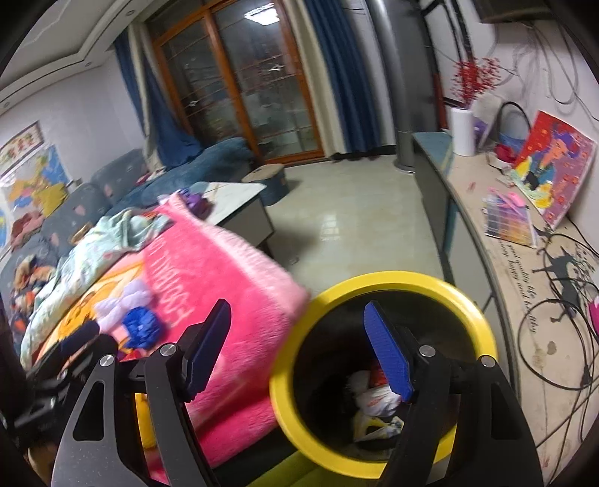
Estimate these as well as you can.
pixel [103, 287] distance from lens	44 cm
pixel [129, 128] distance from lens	235 cm
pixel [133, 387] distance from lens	6 cm
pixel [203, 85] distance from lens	204 cm
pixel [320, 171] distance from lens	203 cm
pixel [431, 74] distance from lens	111 cm
